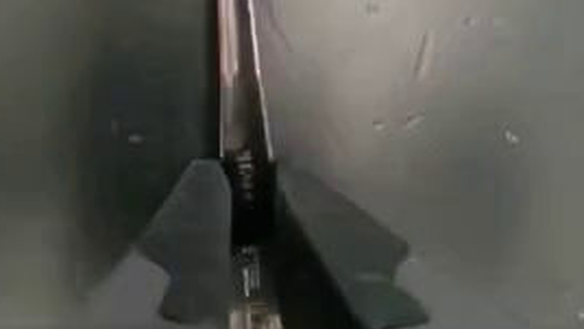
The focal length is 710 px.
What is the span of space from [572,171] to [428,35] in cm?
3.4

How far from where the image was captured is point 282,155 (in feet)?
0.388

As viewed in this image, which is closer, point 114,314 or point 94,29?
point 114,314

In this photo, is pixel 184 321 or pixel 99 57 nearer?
pixel 184 321

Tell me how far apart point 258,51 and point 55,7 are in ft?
0.109

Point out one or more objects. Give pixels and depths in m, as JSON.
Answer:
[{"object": "thin dark shiny utensil", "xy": [225, 31], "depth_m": 0.112}]

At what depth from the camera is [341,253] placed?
7.8 cm

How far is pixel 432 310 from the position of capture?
0.224ft

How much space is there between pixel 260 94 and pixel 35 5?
0.039 metres

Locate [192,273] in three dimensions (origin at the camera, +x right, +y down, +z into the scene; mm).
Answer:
(-10, 11, 72)

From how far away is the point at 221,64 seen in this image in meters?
0.113

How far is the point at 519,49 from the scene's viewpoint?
0.122 meters

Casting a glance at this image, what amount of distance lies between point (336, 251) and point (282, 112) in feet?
0.140

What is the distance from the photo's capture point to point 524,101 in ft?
0.406

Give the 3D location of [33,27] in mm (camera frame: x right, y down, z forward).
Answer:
(-41, -22, 107)

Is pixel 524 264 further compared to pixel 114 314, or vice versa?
pixel 524 264

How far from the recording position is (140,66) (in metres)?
0.111

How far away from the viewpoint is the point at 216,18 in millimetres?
112
